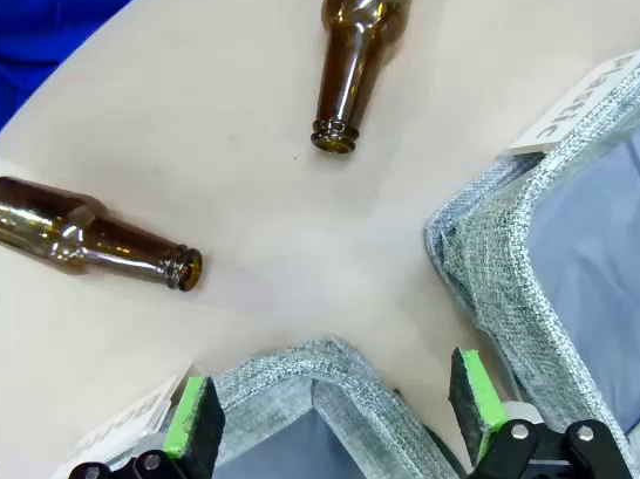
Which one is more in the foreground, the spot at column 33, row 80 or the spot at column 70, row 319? the spot at column 70, row 319
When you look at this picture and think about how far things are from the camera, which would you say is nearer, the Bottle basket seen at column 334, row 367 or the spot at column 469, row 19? the Bottle basket seen at column 334, row 367
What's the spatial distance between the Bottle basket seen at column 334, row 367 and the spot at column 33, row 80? 39.4 centimetres
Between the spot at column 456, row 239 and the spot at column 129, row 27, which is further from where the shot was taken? the spot at column 129, row 27
